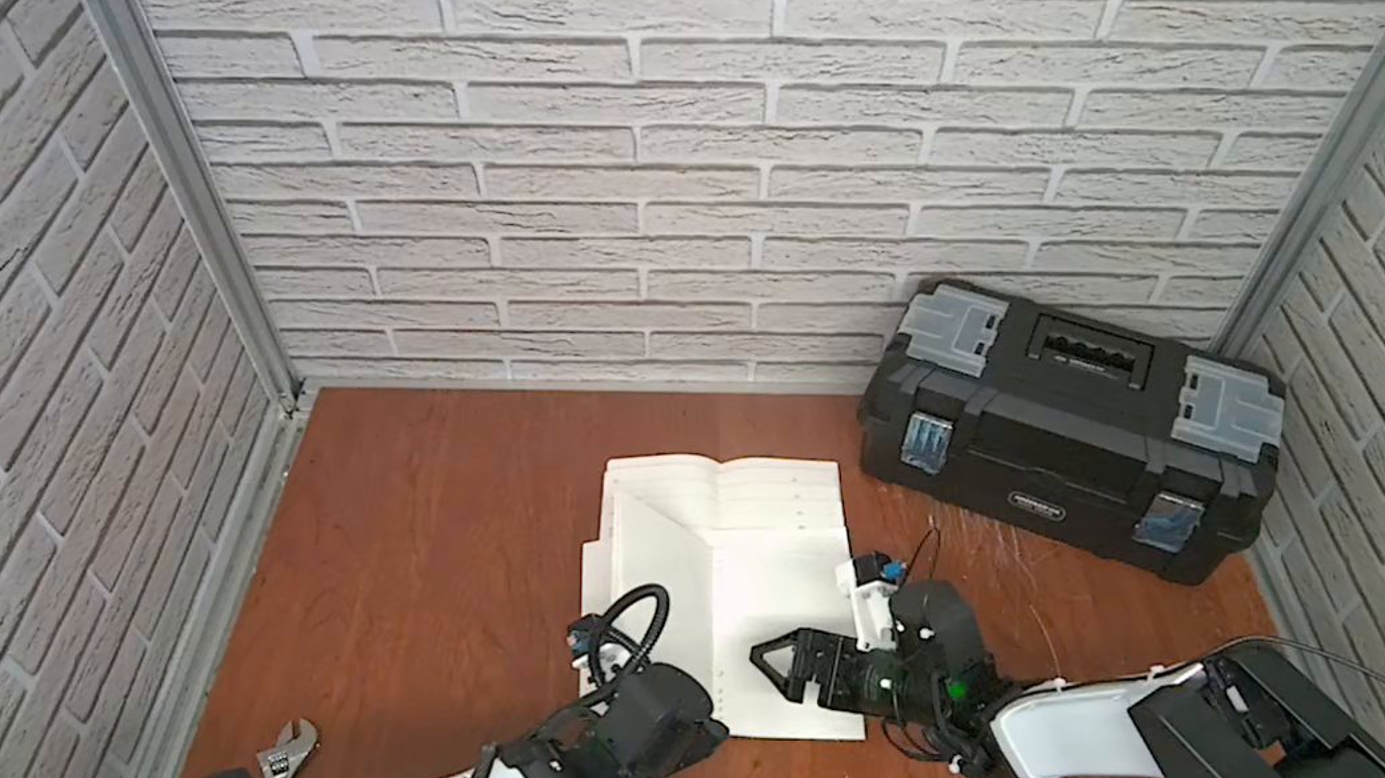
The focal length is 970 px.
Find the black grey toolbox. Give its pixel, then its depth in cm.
(1144, 454), 94.6 cm
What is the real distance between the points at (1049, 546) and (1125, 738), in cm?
52.3
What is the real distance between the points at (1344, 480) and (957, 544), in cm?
39.7
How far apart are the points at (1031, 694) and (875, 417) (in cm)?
41.9
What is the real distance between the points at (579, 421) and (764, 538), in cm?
29.5
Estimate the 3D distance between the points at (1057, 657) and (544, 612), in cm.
53.6
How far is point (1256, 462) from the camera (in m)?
0.931
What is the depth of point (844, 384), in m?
1.257
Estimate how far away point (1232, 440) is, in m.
0.945
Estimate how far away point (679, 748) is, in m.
0.678
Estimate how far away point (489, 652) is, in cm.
99.7
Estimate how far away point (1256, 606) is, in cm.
103.5
